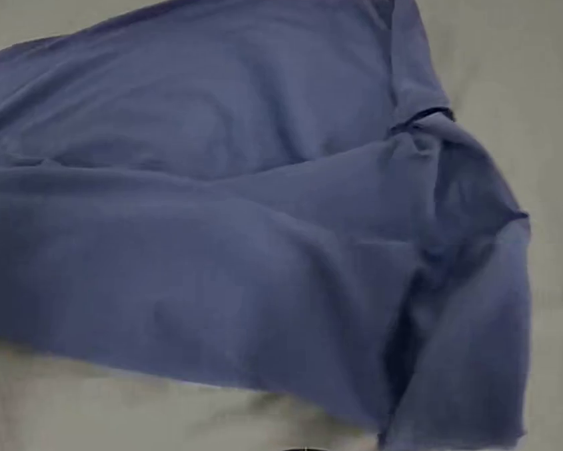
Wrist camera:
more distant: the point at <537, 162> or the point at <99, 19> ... point at <99, 19>
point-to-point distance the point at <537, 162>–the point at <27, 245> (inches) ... 14
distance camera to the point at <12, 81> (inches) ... 14
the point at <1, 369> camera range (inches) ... 7
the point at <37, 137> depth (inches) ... 11
